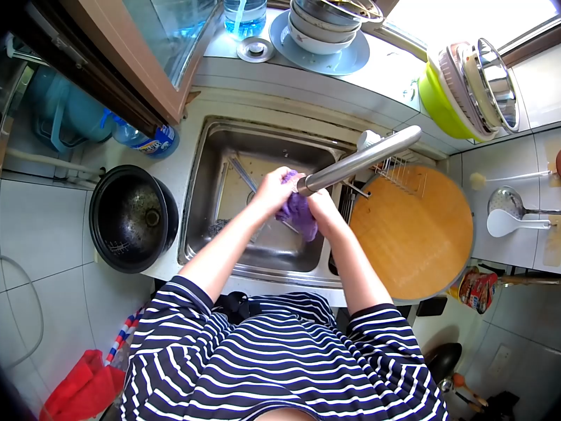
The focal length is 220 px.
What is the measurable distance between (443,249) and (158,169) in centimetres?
82.2

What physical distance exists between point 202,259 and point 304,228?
0.260m

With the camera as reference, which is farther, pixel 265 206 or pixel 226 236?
pixel 265 206

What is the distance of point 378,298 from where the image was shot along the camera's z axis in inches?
12.45

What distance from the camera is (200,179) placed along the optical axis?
0.683m

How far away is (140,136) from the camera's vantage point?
1.251 ft

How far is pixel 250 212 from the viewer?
36.8 centimetres

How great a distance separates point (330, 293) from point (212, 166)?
0.546m

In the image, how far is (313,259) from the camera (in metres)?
0.616

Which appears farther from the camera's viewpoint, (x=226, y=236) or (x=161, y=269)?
(x=161, y=269)

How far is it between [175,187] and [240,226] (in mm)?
286

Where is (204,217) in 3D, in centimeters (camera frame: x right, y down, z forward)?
(-26.2, 2.4, 70.9)

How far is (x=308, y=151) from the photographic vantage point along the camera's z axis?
772mm

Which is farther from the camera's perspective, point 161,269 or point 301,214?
point 161,269

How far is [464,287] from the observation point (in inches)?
19.18

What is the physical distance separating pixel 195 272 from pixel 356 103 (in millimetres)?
503

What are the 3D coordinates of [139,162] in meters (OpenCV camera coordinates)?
(-0.400, -0.133, 0.504)

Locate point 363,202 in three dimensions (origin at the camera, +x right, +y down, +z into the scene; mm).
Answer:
(244, -23, 603)

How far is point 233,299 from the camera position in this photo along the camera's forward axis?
469 mm

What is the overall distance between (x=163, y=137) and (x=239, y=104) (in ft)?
0.747

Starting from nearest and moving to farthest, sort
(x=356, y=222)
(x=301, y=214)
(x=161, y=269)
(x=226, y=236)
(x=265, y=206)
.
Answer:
(x=226, y=236)
(x=265, y=206)
(x=301, y=214)
(x=161, y=269)
(x=356, y=222)

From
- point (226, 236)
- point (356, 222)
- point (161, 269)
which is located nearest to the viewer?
point (226, 236)

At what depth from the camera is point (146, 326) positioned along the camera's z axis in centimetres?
21.2
